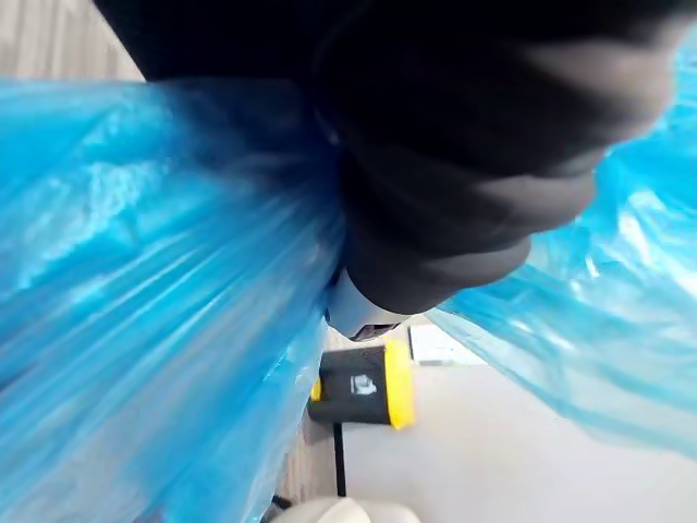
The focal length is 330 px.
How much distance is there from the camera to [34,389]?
83 millimetres

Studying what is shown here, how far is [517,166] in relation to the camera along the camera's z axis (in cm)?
5.4

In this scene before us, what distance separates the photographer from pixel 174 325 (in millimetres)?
98

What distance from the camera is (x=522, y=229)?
2.49 inches

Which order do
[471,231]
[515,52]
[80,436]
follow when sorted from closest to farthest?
1. [515,52]
2. [471,231]
3. [80,436]

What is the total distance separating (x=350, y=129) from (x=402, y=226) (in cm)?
2.3

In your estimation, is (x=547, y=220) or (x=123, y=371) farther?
(x=123, y=371)

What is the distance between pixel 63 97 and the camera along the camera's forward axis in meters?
0.08

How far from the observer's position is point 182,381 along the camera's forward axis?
10.6 cm

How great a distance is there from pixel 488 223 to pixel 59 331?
0.345 ft

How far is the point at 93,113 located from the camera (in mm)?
81

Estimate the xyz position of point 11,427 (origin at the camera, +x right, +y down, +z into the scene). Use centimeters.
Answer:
(-8.8, 4.0, 8.2)

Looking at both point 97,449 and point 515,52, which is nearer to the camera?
point 515,52

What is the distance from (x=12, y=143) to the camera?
7.5cm

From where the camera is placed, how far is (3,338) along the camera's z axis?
3.08 inches

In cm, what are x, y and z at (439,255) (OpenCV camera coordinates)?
(1.9, -0.4, 7.6)

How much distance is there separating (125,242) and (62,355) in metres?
0.03

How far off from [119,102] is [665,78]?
0.11 metres

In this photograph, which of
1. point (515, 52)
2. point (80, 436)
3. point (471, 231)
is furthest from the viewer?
point (80, 436)

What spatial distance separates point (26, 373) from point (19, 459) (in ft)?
0.10

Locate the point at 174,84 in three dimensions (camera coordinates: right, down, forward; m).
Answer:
(-0.049, -0.051, 0.089)

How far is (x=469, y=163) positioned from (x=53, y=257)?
0.321 feet

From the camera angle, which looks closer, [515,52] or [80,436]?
[515,52]
